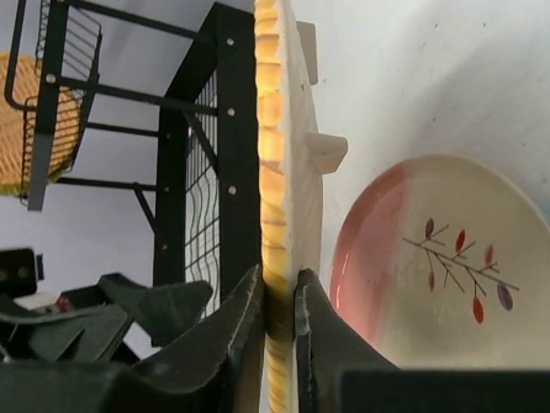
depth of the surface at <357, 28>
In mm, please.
roughly 442 mm
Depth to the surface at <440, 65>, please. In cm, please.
roughly 33.8 cm
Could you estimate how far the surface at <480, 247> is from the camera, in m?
roughly 0.262 m
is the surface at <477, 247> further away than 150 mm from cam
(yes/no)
yes
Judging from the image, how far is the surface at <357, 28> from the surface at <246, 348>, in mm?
roughly 406 mm
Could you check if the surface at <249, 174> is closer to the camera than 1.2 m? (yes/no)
yes
